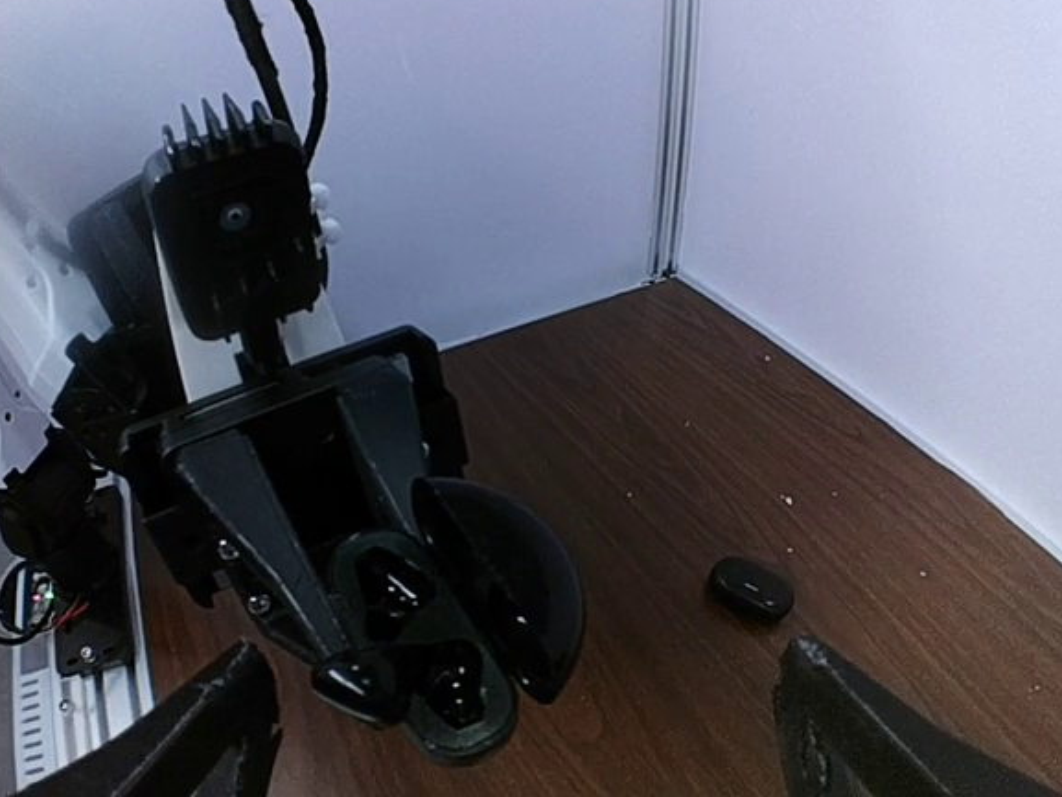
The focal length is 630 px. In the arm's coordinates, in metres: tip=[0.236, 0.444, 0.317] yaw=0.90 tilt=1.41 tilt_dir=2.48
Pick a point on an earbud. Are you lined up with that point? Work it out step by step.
Earbud: pixel (343, 687)
Going straight down, the gripper lands at: (526, 685)
Error right in the image ≈ -0.028 m
Error up in the image ≈ -0.005 m
Image right, in the arm's axes = (cos(yaw), sin(yaw)) = (cos(0.90), sin(0.90)) = (0.622, 0.783)
Image up, in the arm's axes = (-sin(yaw), cos(yaw)) = (-0.783, 0.622)
Move = error right × image right + error up × image up = -0.028 × (0.622, 0.783) + (-0.005) × (-0.783, 0.622) = (-0.014, -0.025) m
Goal = tip + move = (0.236, 0.444) + (-0.014, -0.025) = (0.222, 0.419) m
Distance to move = √((-0.014)² + (-0.025)²) = 0.029 m
Lined up (within 0.02 m)? 0.029 ≥ 0.02, so no
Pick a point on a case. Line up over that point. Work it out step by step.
Case: pixel (455, 652)
Going straight down, the gripper lands at: (526, 685)
Error right in the image ≈ -0.013 m
Error up in the image ≈ 0.008 m
Image right, in the arm's axes = (cos(yaw), sin(yaw)) = (cos(0.90), sin(0.90)) = (0.622, 0.783)
Image up, in the arm's axes = (-sin(yaw), cos(yaw)) = (-0.783, 0.622)
Move = error right × image right + error up × image up = -0.013 × (0.622, 0.783) + 0.008 × (-0.783, 0.622) = (-0.014, -0.005) m
Goal = tip + move = (0.236, 0.444) + (-0.014, -0.005) = (0.222, 0.439) m
Distance to move = √((-0.014)² + (-0.005)²) = 0.015 m
Lined up to begin with (within 0.02 m)? 0.015 < 0.02, so yes
